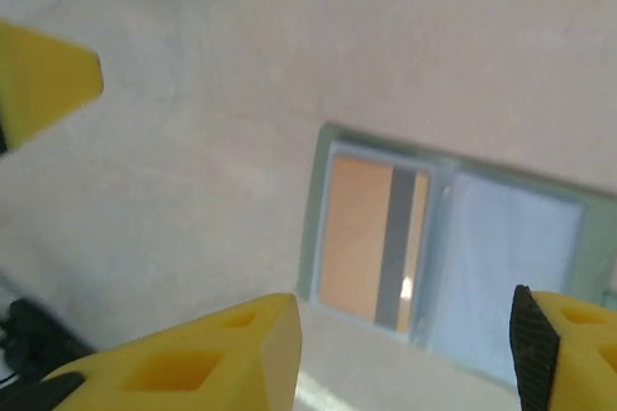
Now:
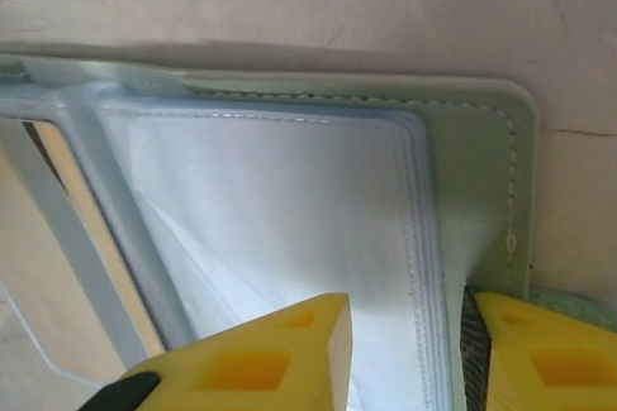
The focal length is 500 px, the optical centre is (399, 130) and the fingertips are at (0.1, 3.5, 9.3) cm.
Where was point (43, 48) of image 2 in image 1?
[414, 142]
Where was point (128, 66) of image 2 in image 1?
[465, 161]
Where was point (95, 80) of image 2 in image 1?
[447, 162]
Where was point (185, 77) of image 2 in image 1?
[496, 171]
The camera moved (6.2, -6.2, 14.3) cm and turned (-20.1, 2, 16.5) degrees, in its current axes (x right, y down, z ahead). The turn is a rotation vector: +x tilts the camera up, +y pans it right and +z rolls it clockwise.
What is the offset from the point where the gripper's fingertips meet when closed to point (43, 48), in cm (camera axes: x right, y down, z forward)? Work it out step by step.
Match in image 1: (414, 142)
Lens distortion: small
Without the rotation = (414, 142) rotated by (20.1, -2, -16.5) degrees = (374, -39)
Parallax in x = 374 − 43 = 331 px
Pixels from centre = 374 − 399 = -25 px
Depth = (focal length × move right − pixels from centre × move ahead) ÷ parallax = (500 × 6.2 − (-25) × 14.3) ÷ 331 = (3100 − (-357.5)) ÷ 331 = 3457.5 ÷ 331 = 10.4 cm
Right of the camera = (x − centre x) × depth ÷ focal length = (43 − 399) × 10.4 ÷ 500 = -7.4 cm
Down from the camera = (y − centre y) × depth ÷ focal length = (48 − 130) × 10.4 ÷ 500 = -1.7 cm
From the fingertips = (right, down, depth) − fingertips = (-7.4, -1.7, 10.4) − (0.1, 3.5, 9.3) = (-7.5, -5.2, 1.1) cm
Is that point where the fingertips would close? no
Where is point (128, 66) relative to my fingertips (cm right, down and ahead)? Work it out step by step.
Match in image 1: (465, 161)
Lens distortion: small
Without the rotation = (465, 161) rotated by (20.1, -2, -16.5) degrees = (430, -35)
Parallax in x = 430 − 128 = 302 px
Pixels from centre = 430 − 399 = 31 px
Depth = (focal length × move right − pixels from centre × move ahead) ÷ parallax = (500 × 6.2 − 31 × 14.3) ÷ 302 = (3100 − 443.3) ÷ 302 = 2656.7 ÷ 302 = 8.8 cm
Right of the camera = (x − centre x) × depth ÷ focal length = (128 − 399) × 8.8 ÷ 500 = -4.8 cm
Down from the camera = (y − centre y) × depth ÷ focal length = (66 − 130) × 8.8 ÷ 500 = -1.1 cm
From the fingertips = (right, down, depth) − fingertips = (-4.8, -1.1, 8.8) − (0.1, 3.5, 9.3) = (-4.9, -4.6, -0.5) cm
Is that point where the fingertips would close? no
